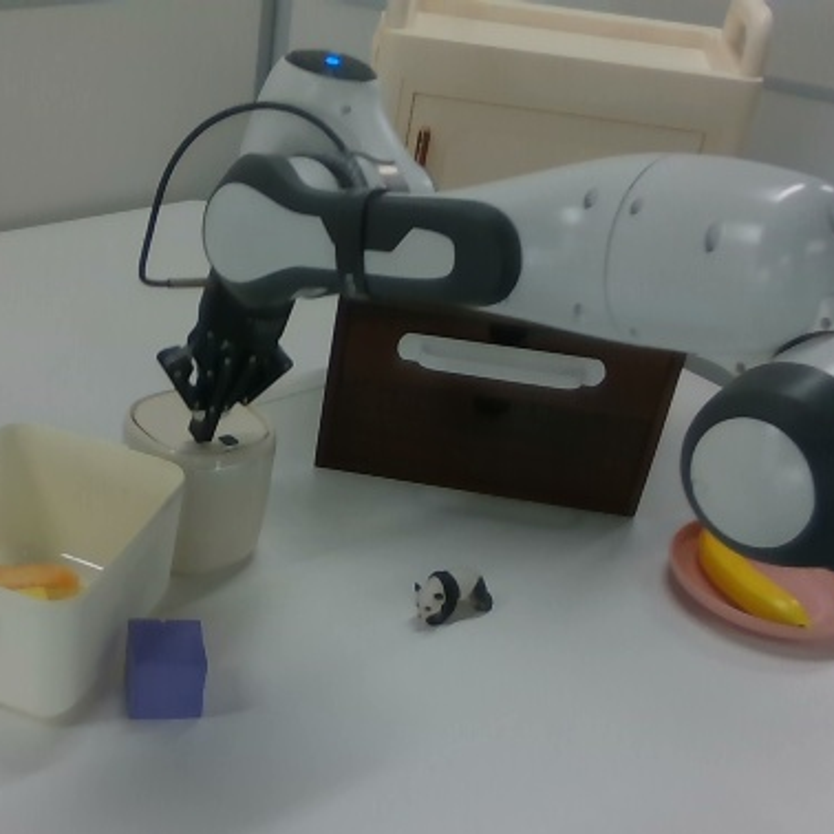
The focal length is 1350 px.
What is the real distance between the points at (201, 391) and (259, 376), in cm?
5.2
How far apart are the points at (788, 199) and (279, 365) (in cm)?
54.1
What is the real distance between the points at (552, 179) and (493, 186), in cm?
3.5
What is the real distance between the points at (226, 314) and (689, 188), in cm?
44.0
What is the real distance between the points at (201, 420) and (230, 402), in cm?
3.0
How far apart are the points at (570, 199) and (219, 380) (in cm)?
43.1
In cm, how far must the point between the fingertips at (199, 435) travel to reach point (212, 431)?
1.8
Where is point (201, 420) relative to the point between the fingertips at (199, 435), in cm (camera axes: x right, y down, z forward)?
0.3, -1.2, -2.4
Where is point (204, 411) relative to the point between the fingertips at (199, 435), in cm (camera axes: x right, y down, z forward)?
0.5, -1.9, -3.1
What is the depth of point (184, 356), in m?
1.11
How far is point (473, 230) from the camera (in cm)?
77.6
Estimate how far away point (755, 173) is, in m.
0.70
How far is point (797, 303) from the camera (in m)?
0.68
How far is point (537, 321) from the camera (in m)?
0.80
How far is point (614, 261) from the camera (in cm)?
73.9
